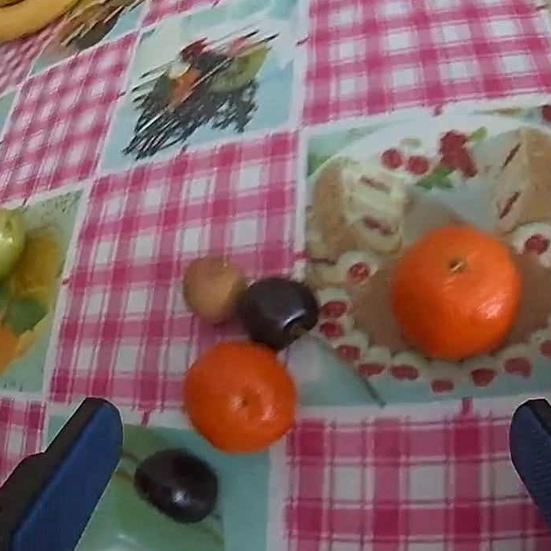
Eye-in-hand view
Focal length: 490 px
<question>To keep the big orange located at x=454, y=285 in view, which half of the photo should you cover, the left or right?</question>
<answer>Left</answer>
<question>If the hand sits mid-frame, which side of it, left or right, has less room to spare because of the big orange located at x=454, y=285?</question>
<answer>Right</answer>
